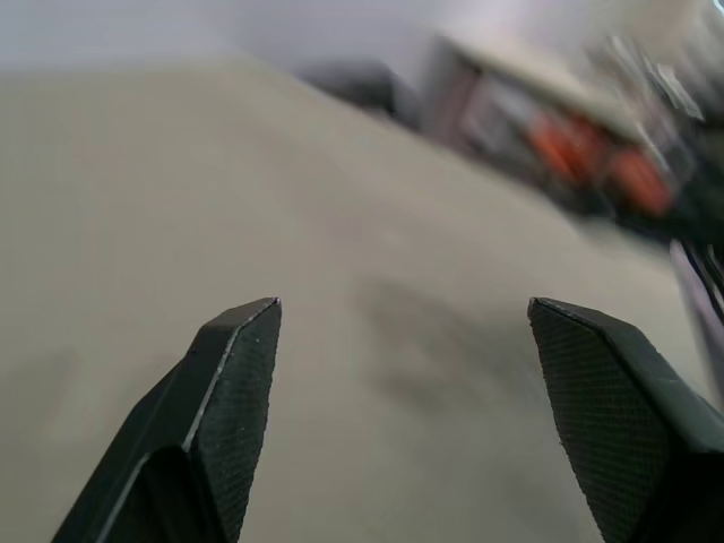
point (611, 414) depth estimate (millimetres): 70
point (364, 293) depth estimate (millimetres): 346
point (434, 320) depth estimate (millimetres): 345
